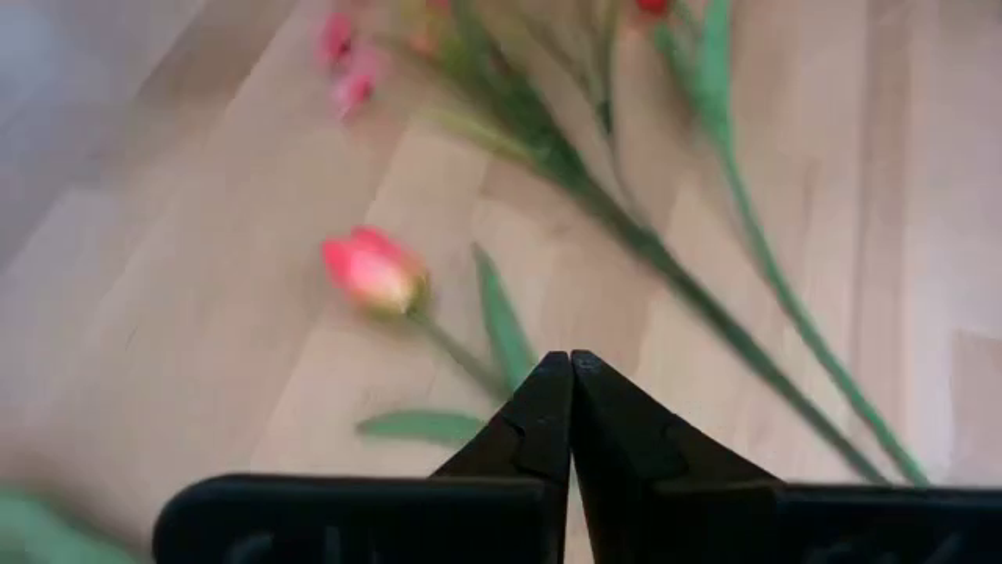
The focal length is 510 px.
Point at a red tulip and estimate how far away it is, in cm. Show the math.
Pixel: (378, 271)
Endpoints: (330, 239), (421, 305)
Apparent size = sqrt((421 - 330)^2 + (305 - 239)^2) = 112 px
Real size ≈ 4.7 cm
Distance = focal length * real size / apparent size = 510 * 4.7 / 112 = 21.4 cm
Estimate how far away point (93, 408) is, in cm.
20.7
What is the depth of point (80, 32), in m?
0.280
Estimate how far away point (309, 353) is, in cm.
22.0
